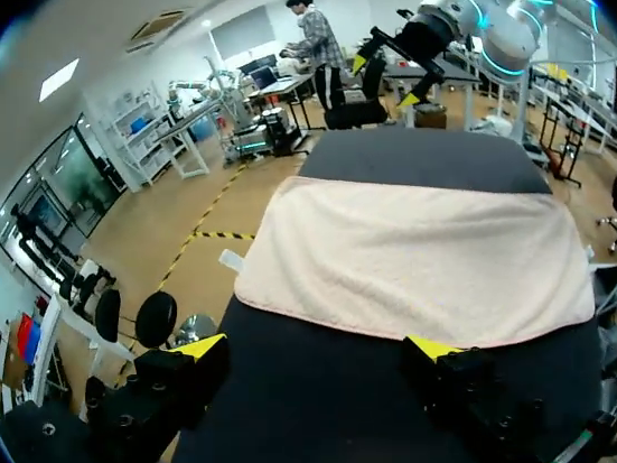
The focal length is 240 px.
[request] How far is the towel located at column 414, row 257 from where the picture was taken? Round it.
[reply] about 34 cm
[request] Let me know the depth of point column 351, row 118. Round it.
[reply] about 169 cm
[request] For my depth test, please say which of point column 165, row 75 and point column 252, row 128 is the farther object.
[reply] point column 165, row 75
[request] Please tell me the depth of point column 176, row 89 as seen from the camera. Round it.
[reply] about 175 cm
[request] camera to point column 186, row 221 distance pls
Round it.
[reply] about 196 cm
